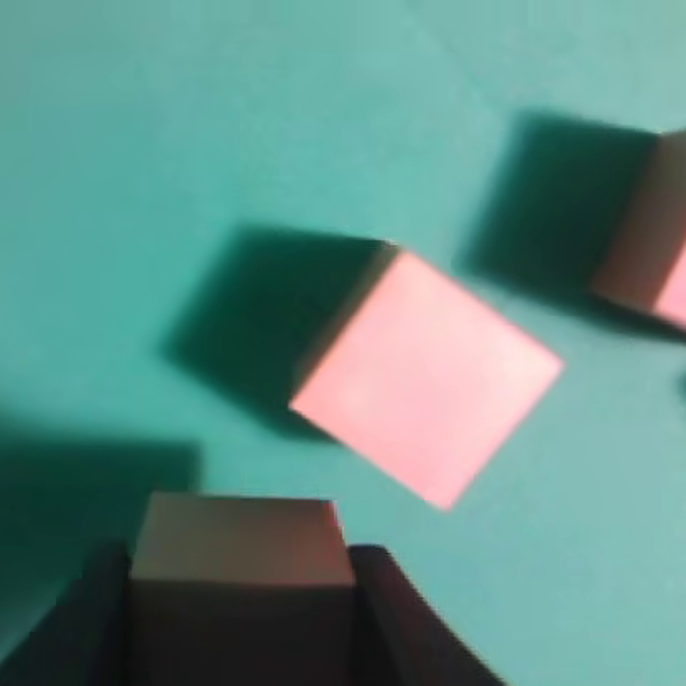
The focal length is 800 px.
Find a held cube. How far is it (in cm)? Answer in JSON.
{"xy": [236, 644], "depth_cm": 10.5}
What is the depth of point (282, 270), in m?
0.15
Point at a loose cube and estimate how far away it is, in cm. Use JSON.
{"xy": [426, 375], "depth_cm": 12.3}
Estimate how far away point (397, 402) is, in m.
0.12
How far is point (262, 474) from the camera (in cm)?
16.2
